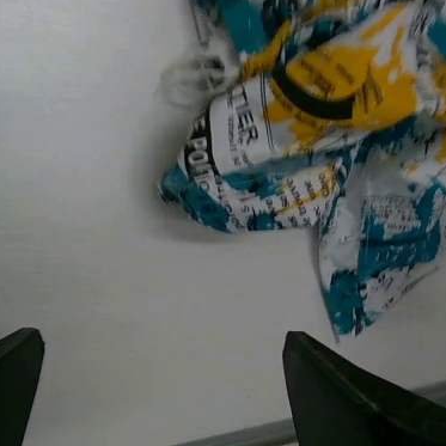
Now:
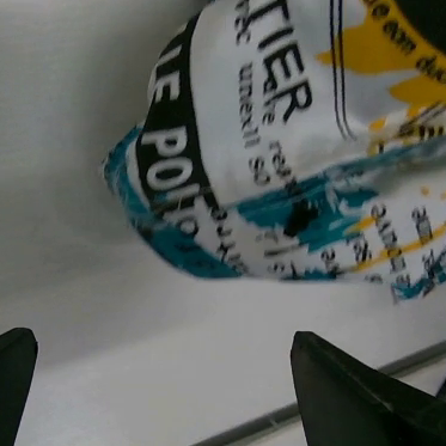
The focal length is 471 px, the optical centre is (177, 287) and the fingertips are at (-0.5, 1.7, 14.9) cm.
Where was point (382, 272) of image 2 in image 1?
[295, 214]
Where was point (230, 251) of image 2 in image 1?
[223, 198]
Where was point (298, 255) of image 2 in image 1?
[255, 201]
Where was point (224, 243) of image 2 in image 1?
[220, 195]
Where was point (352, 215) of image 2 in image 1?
[278, 183]
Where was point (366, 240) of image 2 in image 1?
[285, 195]
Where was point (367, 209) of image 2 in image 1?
[284, 180]
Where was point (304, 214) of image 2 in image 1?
[256, 185]
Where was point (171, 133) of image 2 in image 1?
[199, 139]
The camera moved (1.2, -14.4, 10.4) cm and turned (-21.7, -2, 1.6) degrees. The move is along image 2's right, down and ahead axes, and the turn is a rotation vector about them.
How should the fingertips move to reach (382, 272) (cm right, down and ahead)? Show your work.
Match in image 1: (295, 214)
Lens distortion: small
Without the rotation = (295, 214) rotated by (21.7, 2, -1.6) degrees = (327, 3)
Disparity in y = 3 - 272 = -269 px
Pixels from centre = 3 - 287 = -284 px
Depth = (focal length * move down - pixels from centre * move ahead) / disparity = (471 * (-14.4) - (-284) * 10.4) / (-269) = (-6782.4 - (-2953.6)) / (-269) = -3828.8 / (-269) = 14.2 cm
Right of the camera = (x - centre x) * depth / focal length = (382 - 177) * 14.2 / 471 = 6.2 cm
Down from the camera = (y - centre y) * depth / focal length = (272 - 287) * 14.2 / 471 = -0.5 cm
From the fingertips = (right, down, depth) - fingertips = (6.2, -0.5, 14.2) - (-0.5, 1.7, 14.9) = (6.7, -2.2, -0.7) cm
Between the fingers? no
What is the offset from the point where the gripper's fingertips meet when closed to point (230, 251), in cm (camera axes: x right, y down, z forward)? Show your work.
Match in image 1: (223, 198)
Lens distortion: small
Without the rotation = (223, 198) rotated by (21.7, 2, -1.6) degrees = (243, -15)
Disparity in y = -15 - 251 = -266 px
Pixels from centre = -15 - 287 = -302 px
Depth = (focal length * move down - pixels from centre * move ahead) / disparity = (471 * (-14.4) - (-302) * 10.4) / (-266) = (-6782.4 - (-3140.8)) / (-266) = -3641.6 / (-266) = 13.7 cm
Right of the camera = (x - centre x) * depth / focal length = (230 - 177) * 13.7 / 471 = 1.5 cm
Down from the camera = (y - centre y) * depth / focal length = (251 - 287) * 13.7 / 471 = -1.0 cm
From the fingertips = (right, down, depth) - fingertips = (1.5, -1.0, 13.7) - (-0.5, 1.7, 14.9) = (2.0, -2.7, -1.2) cm
Between the fingers? no
